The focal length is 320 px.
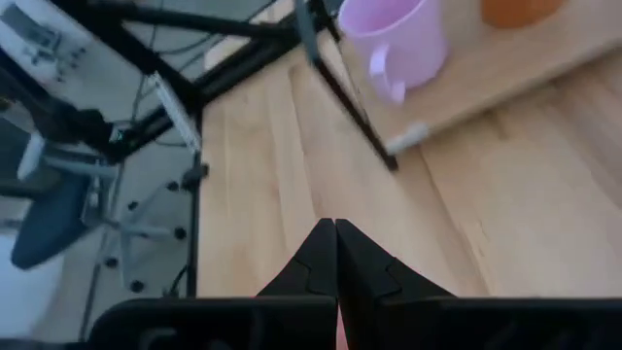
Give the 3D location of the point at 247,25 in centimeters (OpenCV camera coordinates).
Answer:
(-10.0, -24.9, 51.6)

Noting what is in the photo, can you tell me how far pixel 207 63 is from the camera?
66.9 centimetres

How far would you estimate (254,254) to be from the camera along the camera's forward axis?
1.323ft

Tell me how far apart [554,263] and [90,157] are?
5.986 feet

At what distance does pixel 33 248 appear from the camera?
142.8cm

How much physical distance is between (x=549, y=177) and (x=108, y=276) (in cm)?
229.8

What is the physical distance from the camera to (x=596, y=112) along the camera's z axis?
277mm

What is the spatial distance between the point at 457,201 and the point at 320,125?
0.21 m

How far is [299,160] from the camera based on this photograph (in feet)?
1.42

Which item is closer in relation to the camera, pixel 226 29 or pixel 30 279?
pixel 226 29

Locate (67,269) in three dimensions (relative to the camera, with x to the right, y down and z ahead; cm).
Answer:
(-171.9, 65.8, 223.4)

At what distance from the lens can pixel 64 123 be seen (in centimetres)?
60.3

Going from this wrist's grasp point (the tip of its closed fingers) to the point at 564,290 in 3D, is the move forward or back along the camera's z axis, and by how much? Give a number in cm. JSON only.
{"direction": "forward", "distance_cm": 12.8}

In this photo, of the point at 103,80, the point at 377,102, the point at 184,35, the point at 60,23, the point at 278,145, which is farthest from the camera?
the point at 60,23

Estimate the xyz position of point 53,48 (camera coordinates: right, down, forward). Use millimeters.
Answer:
(-3562, -1810, 4386)

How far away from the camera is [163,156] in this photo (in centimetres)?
225.1

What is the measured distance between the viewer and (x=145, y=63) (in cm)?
53.4

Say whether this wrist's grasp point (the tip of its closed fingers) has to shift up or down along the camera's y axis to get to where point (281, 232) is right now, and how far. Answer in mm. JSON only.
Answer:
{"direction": "down", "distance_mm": 51}

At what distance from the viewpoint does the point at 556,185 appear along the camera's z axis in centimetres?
26.9

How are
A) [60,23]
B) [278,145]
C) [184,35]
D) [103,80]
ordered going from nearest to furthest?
[278,145], [184,35], [103,80], [60,23]

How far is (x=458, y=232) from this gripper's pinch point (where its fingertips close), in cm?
22.6

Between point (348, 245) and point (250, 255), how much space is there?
0.34 m

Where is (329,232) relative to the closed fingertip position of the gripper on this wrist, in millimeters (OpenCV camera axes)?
(-4, -2, -17)

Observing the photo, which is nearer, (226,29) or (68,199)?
(226,29)

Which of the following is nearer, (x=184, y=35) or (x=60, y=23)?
(x=184, y=35)

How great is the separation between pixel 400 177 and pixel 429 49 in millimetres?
132

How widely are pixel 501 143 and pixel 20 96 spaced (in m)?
0.77
